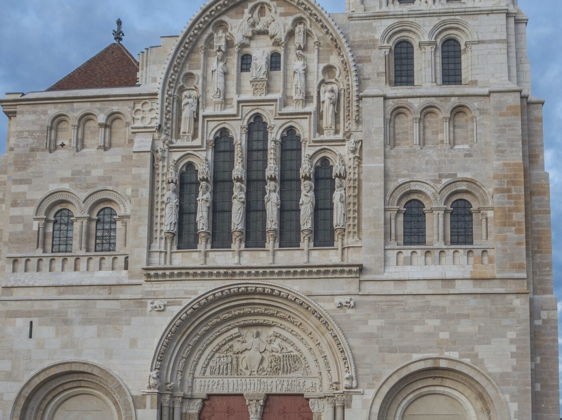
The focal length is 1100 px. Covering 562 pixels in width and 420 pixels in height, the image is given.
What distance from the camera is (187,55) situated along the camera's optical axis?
34.1 m

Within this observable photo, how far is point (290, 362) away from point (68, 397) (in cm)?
656

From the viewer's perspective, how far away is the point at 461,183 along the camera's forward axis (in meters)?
31.6

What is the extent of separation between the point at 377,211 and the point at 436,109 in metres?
3.60

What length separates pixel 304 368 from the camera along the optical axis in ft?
104

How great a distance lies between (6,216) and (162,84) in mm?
6245

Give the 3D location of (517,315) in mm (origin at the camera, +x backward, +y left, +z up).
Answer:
(-30244, -6480, -2883)

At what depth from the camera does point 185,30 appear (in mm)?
33800

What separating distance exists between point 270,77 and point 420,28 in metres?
4.81

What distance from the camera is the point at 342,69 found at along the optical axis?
1309 inches

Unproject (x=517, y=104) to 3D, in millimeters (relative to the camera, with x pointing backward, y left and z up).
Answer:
(-31663, -6870, 3045)

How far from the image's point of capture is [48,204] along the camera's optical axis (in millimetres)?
33447

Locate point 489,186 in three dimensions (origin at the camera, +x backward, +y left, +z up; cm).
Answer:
(-3142, -596, 67)

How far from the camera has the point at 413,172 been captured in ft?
105

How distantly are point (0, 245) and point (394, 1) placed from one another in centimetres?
1428

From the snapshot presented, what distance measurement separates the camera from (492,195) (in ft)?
102

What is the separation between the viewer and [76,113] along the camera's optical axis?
34.0 meters

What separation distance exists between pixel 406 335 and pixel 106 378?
8568 mm
